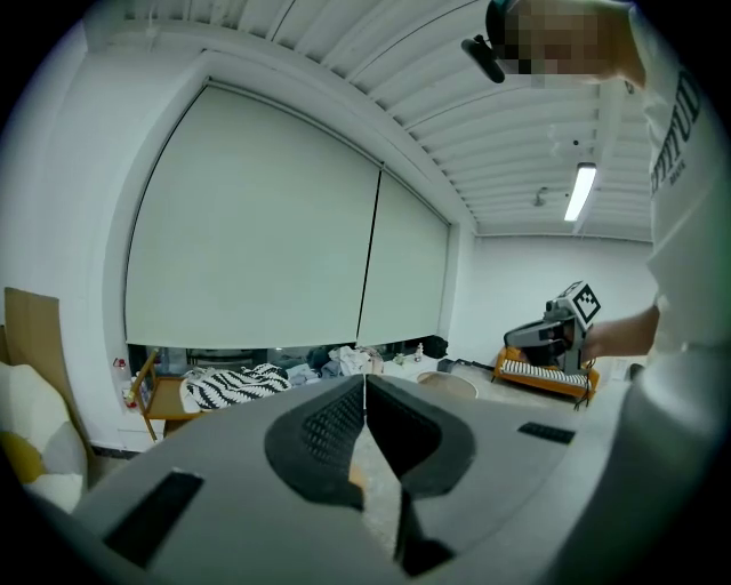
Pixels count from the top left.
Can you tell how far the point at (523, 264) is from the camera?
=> approx. 2.64 meters
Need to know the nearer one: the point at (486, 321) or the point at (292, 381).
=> the point at (292, 381)
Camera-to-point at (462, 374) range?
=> approx. 2.64 meters
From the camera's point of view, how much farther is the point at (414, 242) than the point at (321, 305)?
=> approx. 0.75 meters
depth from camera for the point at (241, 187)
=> approx. 0.85 meters
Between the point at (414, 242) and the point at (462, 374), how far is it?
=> approx. 2.40 meters
